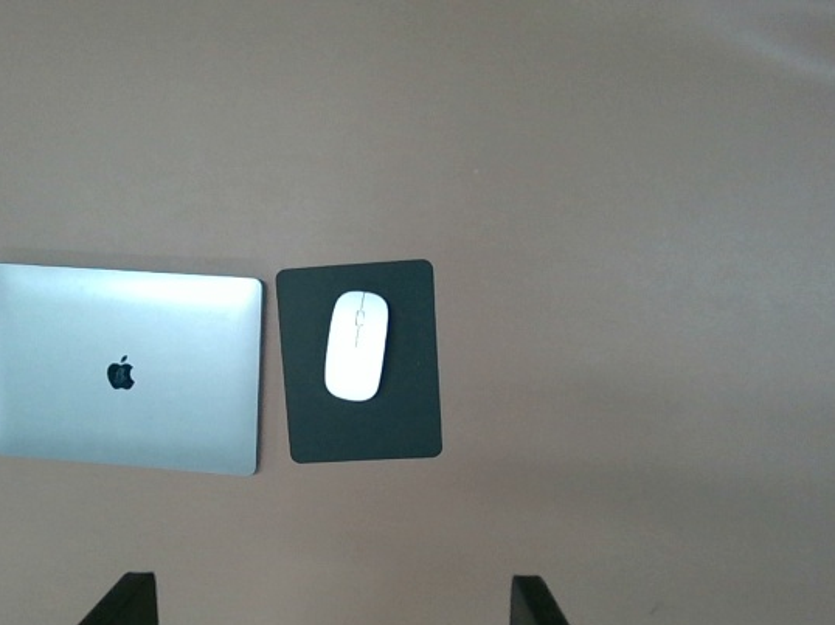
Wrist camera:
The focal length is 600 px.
* **the laptop depth (from camera) (millimetres):** 643
* **object width the white mouse (millimetres):** 58
